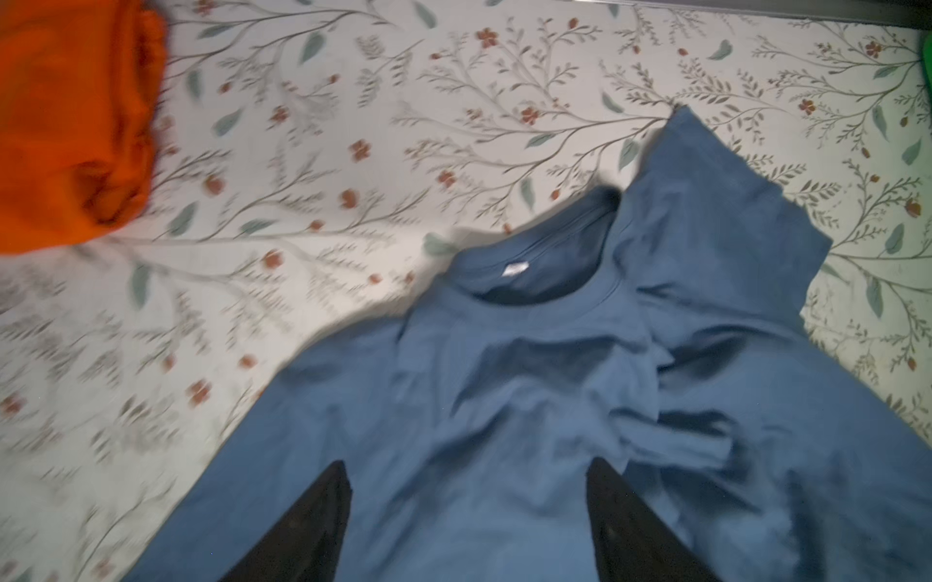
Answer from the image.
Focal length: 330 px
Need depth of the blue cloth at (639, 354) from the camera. 25.4 cm.
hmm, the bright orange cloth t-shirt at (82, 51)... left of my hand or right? Left.
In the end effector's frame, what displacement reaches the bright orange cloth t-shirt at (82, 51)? Left by 26.5 cm, up by 12.5 cm, forward by 21.7 cm.
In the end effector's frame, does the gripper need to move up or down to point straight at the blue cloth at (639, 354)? Down.
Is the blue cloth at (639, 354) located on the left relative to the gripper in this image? No.
